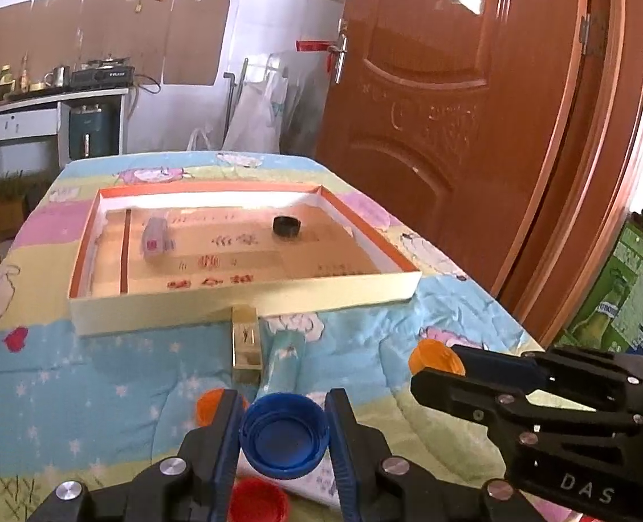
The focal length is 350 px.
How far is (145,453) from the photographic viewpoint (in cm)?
14.5

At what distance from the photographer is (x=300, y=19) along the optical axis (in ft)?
6.311

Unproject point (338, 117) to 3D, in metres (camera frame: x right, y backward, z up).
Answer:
(0.065, -1.122, 0.489)

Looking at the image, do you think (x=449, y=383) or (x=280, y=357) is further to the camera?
(x=280, y=357)

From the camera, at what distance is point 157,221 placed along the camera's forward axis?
1.039ft

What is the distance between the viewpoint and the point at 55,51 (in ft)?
4.335

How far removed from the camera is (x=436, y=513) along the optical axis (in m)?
0.057

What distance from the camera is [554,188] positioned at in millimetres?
564

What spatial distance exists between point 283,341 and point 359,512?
17.6 cm

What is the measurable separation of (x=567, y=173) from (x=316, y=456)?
683 millimetres

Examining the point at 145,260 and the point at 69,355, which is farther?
the point at 145,260

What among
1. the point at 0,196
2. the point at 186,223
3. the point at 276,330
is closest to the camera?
the point at 276,330

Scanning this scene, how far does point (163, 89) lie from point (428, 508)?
7.349 ft

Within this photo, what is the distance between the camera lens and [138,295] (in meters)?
0.208

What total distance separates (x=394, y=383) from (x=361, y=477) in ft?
0.566

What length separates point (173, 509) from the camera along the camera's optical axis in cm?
5.8

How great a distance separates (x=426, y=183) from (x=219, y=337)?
2.328ft

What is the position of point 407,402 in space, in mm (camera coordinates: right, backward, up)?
(61, -221, -94)

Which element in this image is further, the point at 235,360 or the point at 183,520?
the point at 235,360

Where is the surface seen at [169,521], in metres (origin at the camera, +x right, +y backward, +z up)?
(-0.031, -0.052, -0.053)

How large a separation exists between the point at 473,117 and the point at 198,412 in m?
0.756

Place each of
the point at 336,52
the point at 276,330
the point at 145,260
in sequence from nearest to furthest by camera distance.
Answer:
the point at 276,330 < the point at 145,260 < the point at 336,52

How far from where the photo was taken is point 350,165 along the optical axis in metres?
1.089
